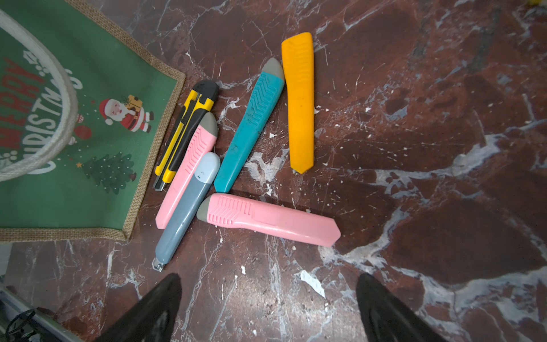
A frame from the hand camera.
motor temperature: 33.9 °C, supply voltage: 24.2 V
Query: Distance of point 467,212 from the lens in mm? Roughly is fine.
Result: 144 mm.
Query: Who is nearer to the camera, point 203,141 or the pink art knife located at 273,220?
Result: The pink art knife located at 273,220.
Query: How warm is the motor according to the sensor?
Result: The motor temperature reads 33.9 °C.
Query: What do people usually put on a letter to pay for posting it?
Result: A postage stamp
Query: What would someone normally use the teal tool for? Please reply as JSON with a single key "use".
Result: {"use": "cutting things such as paper, cardboard or tape"}
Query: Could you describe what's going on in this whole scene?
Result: Several utility knives in different colours are lying in a loose group on a dark reddish marble-patterned surface. A green Christmas-themed cloth item with a woven trim sits at the left, and two dark gripper fingers reach in from the bottom edge.
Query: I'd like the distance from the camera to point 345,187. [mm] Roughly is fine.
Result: 181 mm.
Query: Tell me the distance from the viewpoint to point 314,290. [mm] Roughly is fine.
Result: 178 mm.
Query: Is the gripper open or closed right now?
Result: It's open
